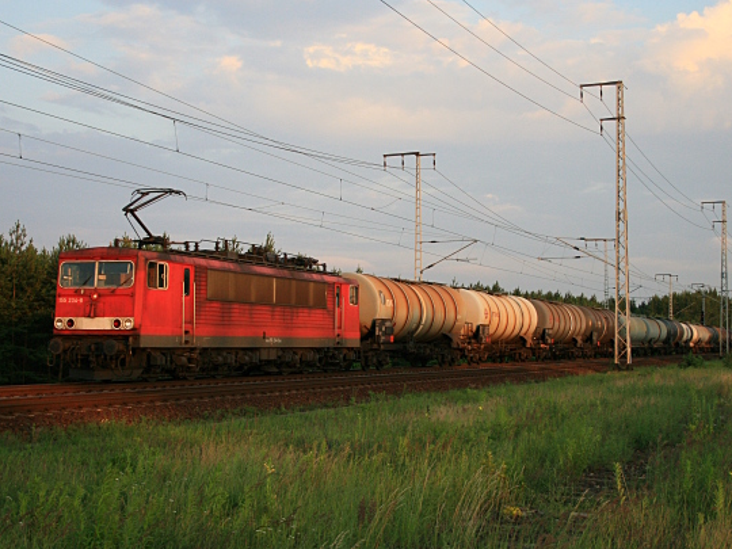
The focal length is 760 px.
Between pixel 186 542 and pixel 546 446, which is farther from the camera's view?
pixel 546 446

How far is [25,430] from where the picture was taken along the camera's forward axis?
480 inches

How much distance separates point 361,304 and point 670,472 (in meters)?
22.1

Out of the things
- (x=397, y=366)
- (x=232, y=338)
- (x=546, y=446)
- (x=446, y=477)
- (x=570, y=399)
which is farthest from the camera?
(x=397, y=366)

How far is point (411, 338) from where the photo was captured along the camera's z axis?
33.7 meters

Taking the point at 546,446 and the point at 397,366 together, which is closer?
the point at 546,446

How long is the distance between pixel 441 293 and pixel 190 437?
2522 centimetres

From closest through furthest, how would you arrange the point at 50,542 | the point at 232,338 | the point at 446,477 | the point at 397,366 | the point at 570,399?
the point at 50,542
the point at 446,477
the point at 570,399
the point at 232,338
the point at 397,366

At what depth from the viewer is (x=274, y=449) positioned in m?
9.80

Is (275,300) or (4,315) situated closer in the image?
(275,300)

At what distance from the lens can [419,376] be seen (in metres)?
27.3

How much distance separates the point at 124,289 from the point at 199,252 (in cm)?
333

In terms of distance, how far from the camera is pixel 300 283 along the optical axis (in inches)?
1048

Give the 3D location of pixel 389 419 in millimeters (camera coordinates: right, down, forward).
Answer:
(426, 2623, 13657)

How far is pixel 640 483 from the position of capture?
896 centimetres

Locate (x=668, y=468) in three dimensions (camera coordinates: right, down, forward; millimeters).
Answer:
(3685, 2364, 9251)

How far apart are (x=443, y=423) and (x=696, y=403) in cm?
728

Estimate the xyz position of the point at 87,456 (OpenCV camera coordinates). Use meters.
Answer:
(-3.58, 2.34, 9.63)

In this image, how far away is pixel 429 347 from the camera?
35.6 m

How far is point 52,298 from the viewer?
42483mm

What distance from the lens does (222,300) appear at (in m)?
23.0

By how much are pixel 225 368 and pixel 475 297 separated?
54.3 ft

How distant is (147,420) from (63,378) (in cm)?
992
